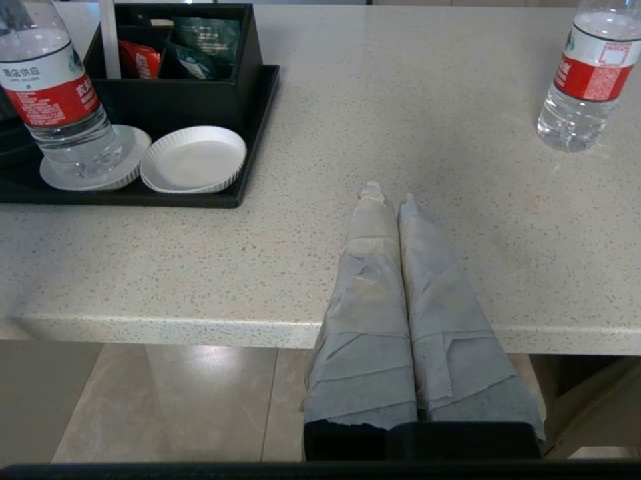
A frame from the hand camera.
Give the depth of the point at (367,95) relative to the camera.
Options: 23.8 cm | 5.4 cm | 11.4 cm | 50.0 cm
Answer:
50.0 cm
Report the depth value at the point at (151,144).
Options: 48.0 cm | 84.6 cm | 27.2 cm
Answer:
48.0 cm
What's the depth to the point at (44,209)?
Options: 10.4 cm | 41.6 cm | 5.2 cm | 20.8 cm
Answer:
41.6 cm
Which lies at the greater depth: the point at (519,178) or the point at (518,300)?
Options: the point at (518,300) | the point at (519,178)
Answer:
the point at (519,178)
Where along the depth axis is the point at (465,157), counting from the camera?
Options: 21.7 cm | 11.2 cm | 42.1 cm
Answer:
42.1 cm
